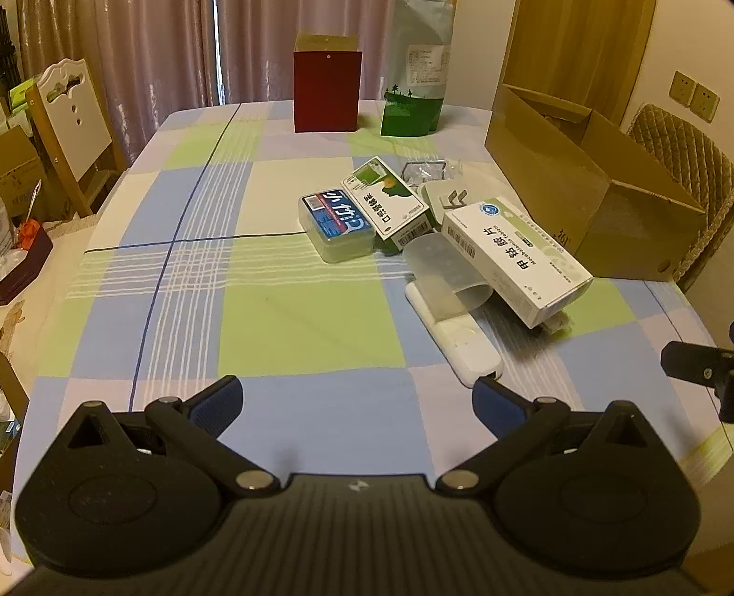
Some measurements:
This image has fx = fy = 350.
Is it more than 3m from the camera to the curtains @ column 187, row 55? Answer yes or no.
no
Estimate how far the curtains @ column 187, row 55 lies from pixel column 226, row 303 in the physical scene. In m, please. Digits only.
1.478
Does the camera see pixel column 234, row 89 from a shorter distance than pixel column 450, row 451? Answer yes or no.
no
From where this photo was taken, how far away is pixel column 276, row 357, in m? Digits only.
0.287
